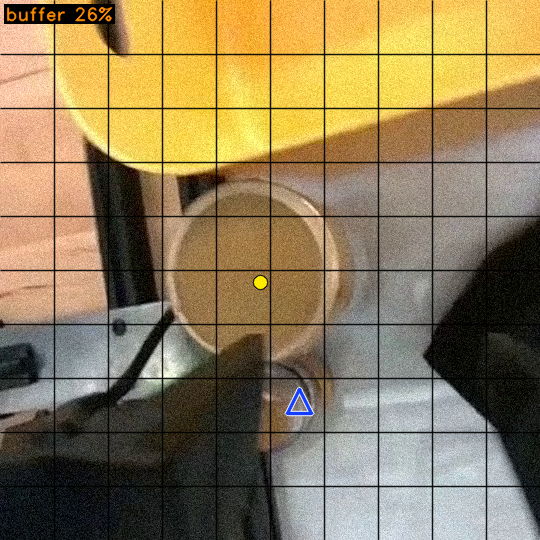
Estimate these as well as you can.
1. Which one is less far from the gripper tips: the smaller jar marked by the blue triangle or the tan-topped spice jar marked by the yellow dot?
The tan-topped spice jar
